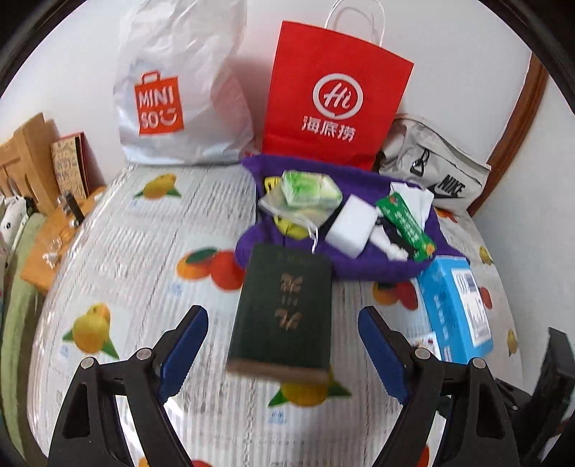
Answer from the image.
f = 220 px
[INFO] the spot at pixel (251, 73) depth: 14 in
[INFO] the spot at pixel (226, 276) distance from the spot at pixel (331, 190): 7 in
[INFO] more distant: the spot at pixel (297, 320) or the spot at pixel (459, 260): the spot at pixel (459, 260)
[INFO] the spot at pixel (226, 276) distance from viewpoint: 10 in
[INFO] measured depth of the spot at pixel (243, 322): 6 in
[INFO] the spot at pixel (331, 190) camera range: 11 in
[INFO] estimated 3D distance, the spot at pixel (297, 320) to the spot at pixel (251, 73): 18 in
